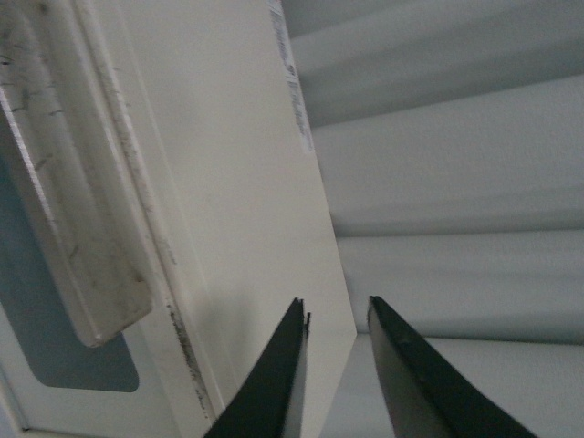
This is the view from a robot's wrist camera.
the spot at <385, 69> depth estimate:
281 mm
camera depth of the spot at <412, 89>:
280 mm
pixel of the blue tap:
blue tap not found
